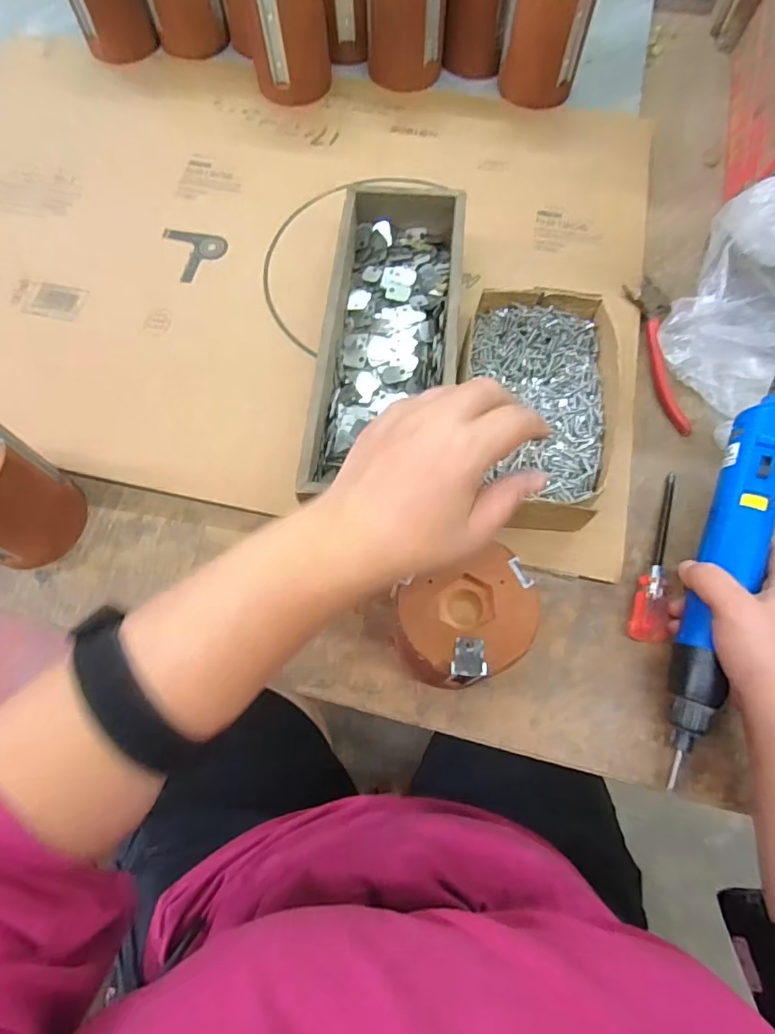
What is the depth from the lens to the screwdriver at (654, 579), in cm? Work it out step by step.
Edges: (666, 477), (652, 643)
Real span across the view: about 12.4 cm
Apparent span = sqrt((666 - 652)^2 + (643 - 477)^2) = 167 px
Focal length: about 540 px
Distance = focal length * real span / apparent span = 540 * 12.4 / 167 = 40.1 cm
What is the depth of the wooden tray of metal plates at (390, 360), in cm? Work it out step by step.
Edges: (369, 181), (317, 494)
Real span across the view: about 25.1 cm
Apparent span = sqrt((369 - 317)^2 + (494 - 181)^2) = 317 px
Distance = focal length * real span / apparent span = 540 * 25.1 / 317 = 42.8 cm
